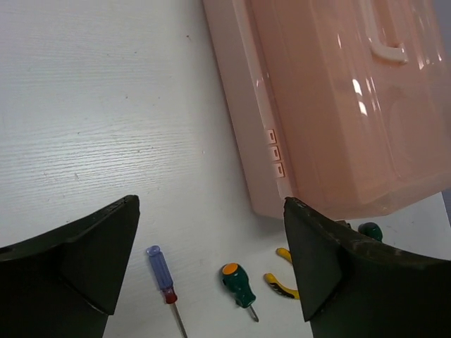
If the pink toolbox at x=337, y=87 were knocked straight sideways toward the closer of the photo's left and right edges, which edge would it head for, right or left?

right

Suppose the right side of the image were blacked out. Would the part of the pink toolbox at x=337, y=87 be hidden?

yes

